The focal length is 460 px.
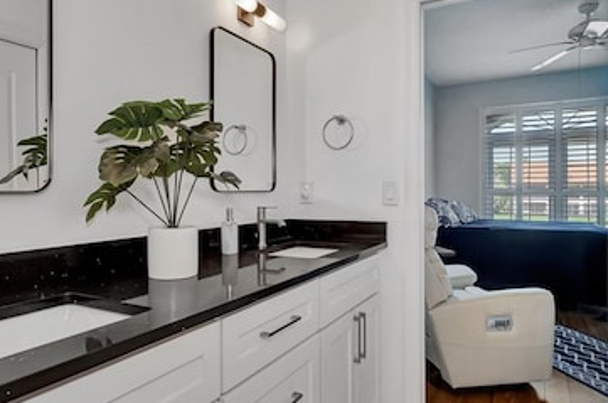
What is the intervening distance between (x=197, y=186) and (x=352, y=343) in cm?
89

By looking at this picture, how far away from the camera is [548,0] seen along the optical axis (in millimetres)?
3559

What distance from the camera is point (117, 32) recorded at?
1511 millimetres

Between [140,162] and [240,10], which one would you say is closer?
[140,162]

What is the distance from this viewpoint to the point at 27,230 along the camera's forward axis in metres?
1.24

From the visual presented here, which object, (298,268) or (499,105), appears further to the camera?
(499,105)

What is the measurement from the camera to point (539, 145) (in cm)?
591

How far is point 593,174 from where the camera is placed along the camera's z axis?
5.59 meters

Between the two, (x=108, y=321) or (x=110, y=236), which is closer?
(x=108, y=321)

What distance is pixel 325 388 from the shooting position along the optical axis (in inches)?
63.7

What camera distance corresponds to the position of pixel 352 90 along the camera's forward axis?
233 centimetres

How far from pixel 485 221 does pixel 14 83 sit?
4.74 m

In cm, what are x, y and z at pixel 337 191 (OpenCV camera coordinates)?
(17, -5, 239)

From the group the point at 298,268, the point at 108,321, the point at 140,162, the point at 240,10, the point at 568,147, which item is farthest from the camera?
the point at 568,147

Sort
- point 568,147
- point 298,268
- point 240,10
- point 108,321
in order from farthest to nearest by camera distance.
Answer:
point 568,147, point 240,10, point 298,268, point 108,321

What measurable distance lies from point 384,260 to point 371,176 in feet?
1.36

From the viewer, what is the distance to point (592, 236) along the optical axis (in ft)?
13.1

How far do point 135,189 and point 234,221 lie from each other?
509mm

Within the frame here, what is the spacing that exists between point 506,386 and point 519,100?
14.3 feet

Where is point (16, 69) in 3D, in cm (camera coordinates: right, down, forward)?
(-77, -35, 121)

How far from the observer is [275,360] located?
1313 mm

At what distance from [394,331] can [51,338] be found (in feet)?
5.15

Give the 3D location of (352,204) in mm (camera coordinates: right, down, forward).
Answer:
(242, 16, 2348)
